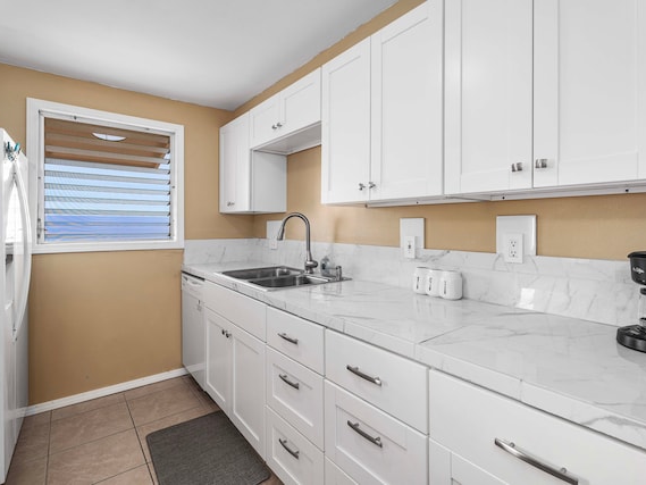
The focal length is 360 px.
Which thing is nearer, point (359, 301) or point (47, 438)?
point (359, 301)

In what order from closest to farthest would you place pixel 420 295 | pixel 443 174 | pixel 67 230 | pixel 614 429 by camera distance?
pixel 614 429 < pixel 443 174 < pixel 420 295 < pixel 67 230

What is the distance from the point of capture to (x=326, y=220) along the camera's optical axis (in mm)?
2503

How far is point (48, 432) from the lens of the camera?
229 cm

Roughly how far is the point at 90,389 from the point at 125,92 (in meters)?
2.28

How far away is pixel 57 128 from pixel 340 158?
2206 mm

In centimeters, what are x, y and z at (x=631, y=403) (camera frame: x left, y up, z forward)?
(-57, -30, 64)

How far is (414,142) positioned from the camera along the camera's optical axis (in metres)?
1.45

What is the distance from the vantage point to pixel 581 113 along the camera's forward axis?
0.98 metres

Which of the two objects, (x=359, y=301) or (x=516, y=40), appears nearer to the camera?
(x=516, y=40)

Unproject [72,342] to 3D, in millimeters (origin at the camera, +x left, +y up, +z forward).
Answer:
(1818, -726, 2668)

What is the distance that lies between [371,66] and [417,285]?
1.04 metres

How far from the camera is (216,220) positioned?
10.8ft

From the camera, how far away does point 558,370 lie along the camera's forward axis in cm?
79

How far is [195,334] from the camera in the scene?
108 inches

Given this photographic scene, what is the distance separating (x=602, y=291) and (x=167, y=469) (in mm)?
2140

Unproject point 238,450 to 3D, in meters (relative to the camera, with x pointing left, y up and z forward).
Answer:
(0.47, -1.18, 2.04)

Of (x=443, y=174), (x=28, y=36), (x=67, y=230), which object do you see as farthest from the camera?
(x=67, y=230)

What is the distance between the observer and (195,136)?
320 centimetres

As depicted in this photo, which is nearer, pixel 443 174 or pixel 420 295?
pixel 443 174

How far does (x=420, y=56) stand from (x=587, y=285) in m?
1.05

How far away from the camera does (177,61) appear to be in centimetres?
243

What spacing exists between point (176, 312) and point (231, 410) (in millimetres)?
1230
